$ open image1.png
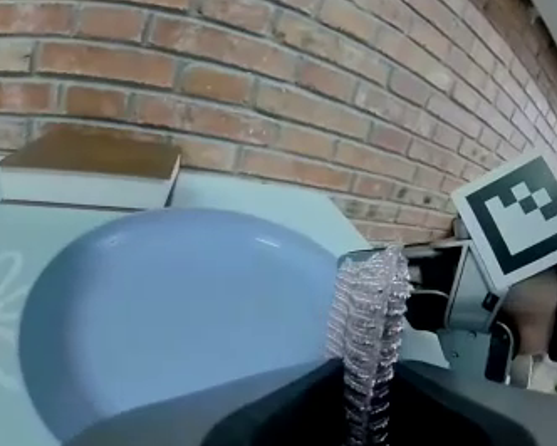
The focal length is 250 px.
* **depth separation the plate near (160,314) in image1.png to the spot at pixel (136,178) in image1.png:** 9.7 centimeters
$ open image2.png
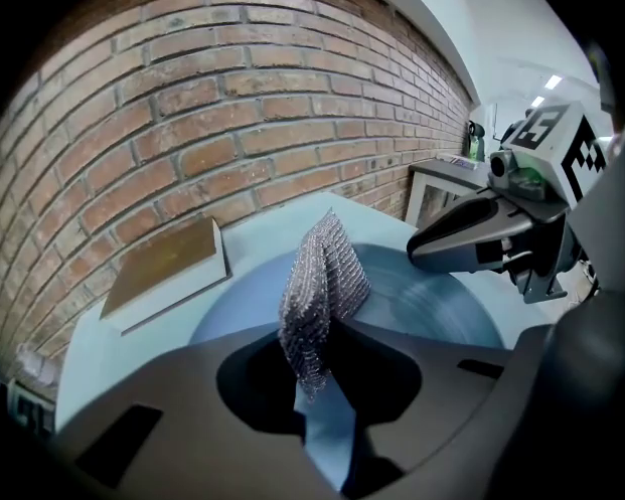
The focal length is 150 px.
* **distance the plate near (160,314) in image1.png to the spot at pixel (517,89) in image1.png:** 98.4 centimeters
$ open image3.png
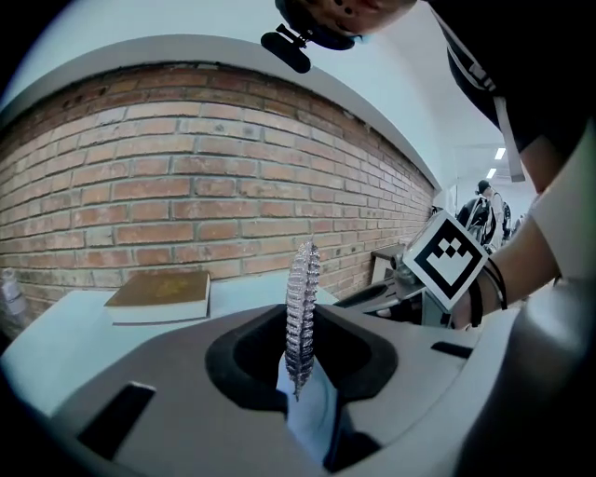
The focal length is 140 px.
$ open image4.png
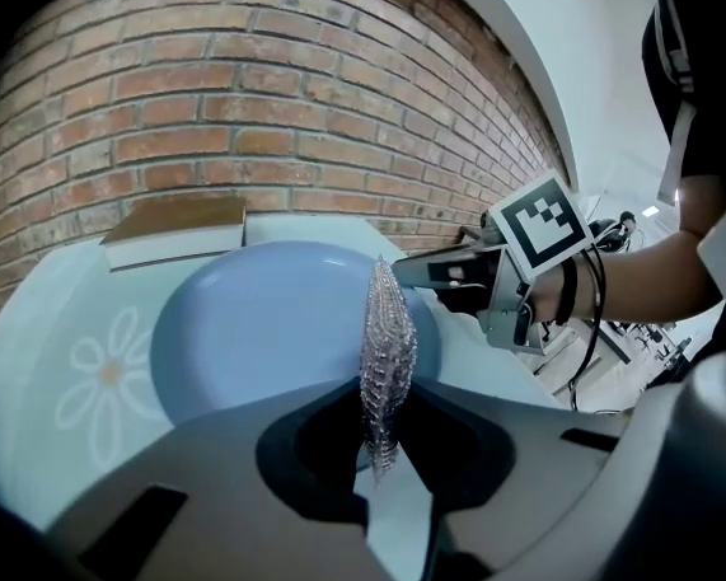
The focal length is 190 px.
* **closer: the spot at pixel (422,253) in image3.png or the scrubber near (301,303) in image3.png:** the scrubber near (301,303) in image3.png
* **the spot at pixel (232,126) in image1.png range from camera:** 43.9 centimeters
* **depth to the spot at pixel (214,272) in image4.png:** 17.9 centimeters
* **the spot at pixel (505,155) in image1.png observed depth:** 62.4 centimeters
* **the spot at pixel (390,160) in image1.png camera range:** 54.1 centimeters
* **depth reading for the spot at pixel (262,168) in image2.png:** 28.8 centimeters
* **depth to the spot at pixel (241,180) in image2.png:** 27.7 centimeters
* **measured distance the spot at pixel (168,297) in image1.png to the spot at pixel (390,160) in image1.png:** 52.3 centimeters
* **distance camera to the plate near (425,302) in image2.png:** 12.0 centimeters
